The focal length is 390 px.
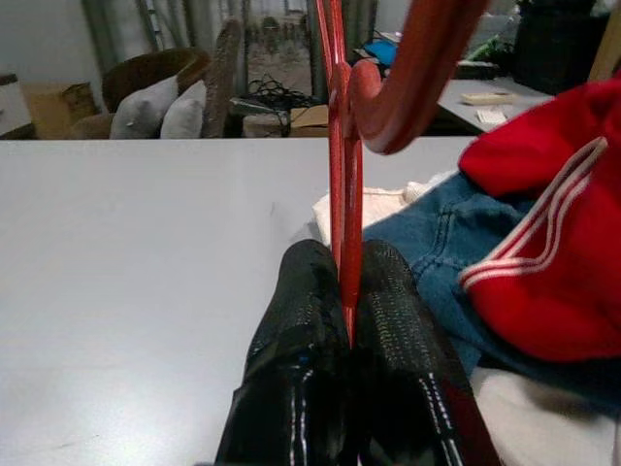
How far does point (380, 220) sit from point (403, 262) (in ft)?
0.893

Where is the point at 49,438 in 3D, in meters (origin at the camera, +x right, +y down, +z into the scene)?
(-0.137, 0.111, 0.209)

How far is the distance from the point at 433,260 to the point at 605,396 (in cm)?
11.2

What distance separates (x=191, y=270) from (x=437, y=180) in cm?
29.9

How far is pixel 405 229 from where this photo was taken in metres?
0.327

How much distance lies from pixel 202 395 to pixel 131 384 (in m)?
0.045

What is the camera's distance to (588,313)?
0.161 metres

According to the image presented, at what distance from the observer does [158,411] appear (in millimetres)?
221

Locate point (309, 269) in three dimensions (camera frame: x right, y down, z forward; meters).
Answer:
(0.000, 0.008, 0.076)

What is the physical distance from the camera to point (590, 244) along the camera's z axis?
165mm

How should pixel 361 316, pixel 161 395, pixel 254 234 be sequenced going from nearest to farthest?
pixel 361 316 < pixel 161 395 < pixel 254 234

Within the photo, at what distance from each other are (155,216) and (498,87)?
3.390ft

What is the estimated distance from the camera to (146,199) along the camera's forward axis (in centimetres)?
46.9

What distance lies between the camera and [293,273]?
76mm

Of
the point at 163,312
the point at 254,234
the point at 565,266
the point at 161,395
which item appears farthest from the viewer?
the point at 254,234

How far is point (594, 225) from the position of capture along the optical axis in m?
0.168

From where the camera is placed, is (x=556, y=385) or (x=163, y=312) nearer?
(x=556, y=385)

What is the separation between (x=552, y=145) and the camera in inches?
12.26

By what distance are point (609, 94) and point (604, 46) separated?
0.771 meters

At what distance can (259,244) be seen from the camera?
37.8 cm

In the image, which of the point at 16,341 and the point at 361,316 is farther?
the point at 16,341

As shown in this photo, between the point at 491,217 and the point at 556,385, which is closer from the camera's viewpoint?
the point at 556,385

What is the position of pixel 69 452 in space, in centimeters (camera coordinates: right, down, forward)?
(-12.2, 11.5, 20.2)
